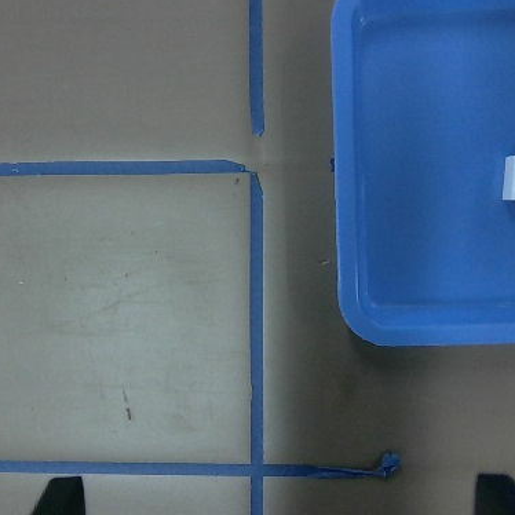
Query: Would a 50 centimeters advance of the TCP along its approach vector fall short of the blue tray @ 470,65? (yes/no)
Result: No
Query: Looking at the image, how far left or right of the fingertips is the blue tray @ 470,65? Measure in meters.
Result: 0.158 meters to the right
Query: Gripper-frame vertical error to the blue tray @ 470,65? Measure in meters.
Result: 0.159 meters up
